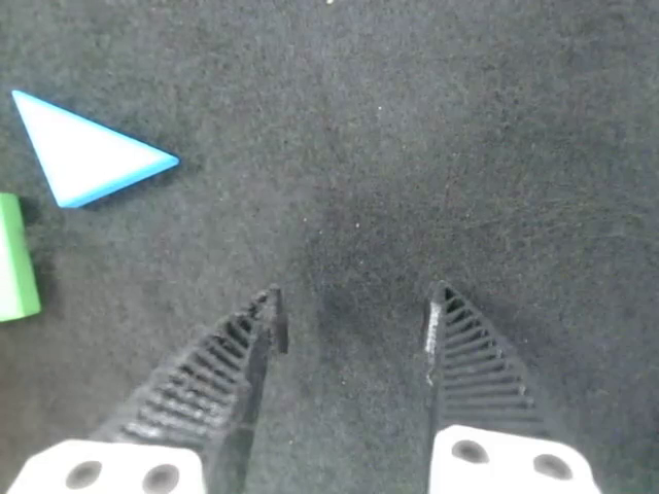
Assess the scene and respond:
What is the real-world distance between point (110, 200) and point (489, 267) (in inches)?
4.35

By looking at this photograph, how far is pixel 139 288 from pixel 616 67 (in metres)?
0.146

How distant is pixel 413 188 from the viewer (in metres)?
0.130

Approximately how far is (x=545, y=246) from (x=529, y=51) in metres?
0.052

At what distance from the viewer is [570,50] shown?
0.410 feet

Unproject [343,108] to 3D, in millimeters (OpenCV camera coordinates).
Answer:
(6, -37, 131)

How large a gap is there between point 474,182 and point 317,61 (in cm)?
5.5

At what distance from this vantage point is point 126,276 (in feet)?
0.457

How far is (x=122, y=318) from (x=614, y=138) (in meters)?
0.148

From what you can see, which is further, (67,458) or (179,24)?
(179,24)

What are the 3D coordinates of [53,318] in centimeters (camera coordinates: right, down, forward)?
(-8.2, 2.4, 14.2)

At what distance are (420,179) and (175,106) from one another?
0.073 m

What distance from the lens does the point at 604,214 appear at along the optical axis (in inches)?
4.99

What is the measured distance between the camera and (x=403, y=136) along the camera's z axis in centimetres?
13.0

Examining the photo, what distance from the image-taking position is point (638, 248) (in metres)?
0.126

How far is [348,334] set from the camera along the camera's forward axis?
0.134 m

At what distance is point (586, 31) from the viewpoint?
124 millimetres

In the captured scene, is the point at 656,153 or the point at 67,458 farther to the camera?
the point at 656,153

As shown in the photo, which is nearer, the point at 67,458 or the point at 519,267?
the point at 67,458

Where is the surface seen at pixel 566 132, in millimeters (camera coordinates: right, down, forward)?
(65, -29, 126)

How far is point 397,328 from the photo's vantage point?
133mm
